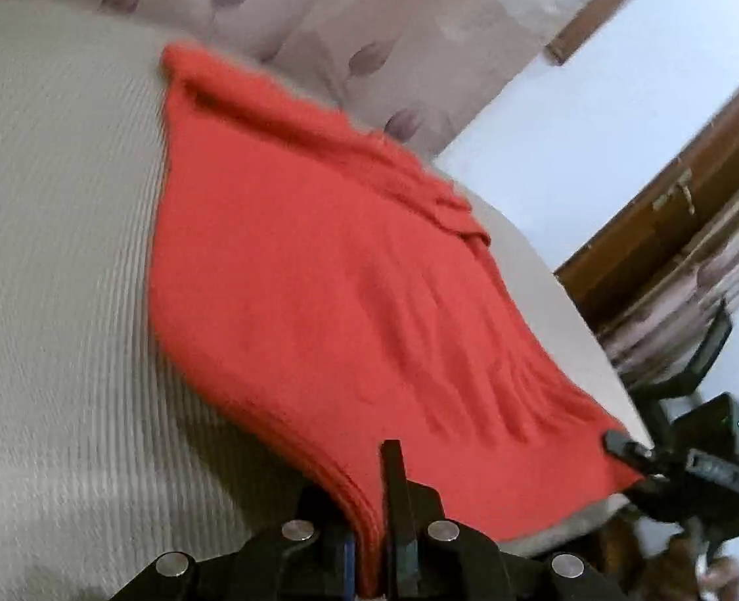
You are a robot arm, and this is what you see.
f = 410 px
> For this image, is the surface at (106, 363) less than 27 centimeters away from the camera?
Yes
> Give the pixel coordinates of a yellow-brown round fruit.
Not in this picture
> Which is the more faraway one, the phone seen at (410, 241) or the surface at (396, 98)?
No phone in this image
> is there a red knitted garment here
Yes
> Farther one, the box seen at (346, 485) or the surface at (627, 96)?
No box in view
